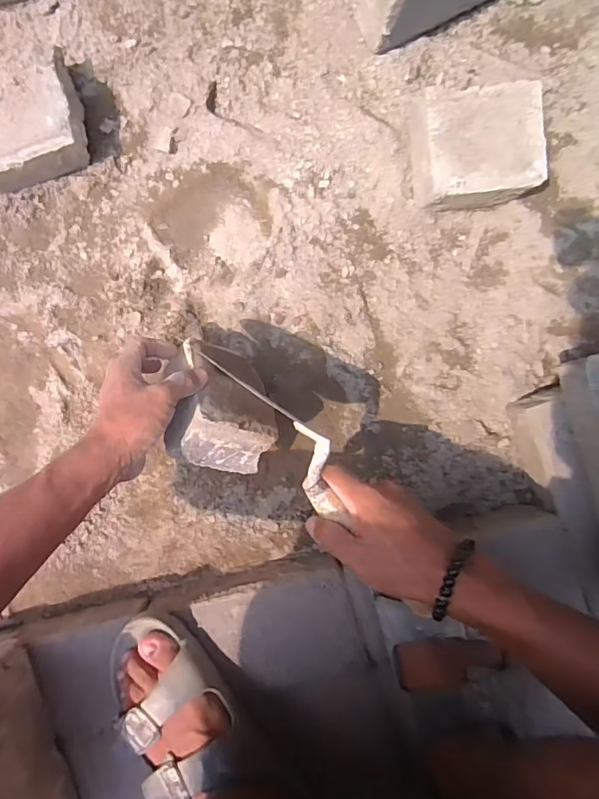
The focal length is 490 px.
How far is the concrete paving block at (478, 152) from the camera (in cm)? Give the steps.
Endpoints: (408, 142), (546, 142)
Physical size: about 13.7 cm
Size in the image = 546 - 408 = 138 px
Distance from the camera = focal length * physical size / size in the image = 490 * 13.7 / 138 = 48.6 cm
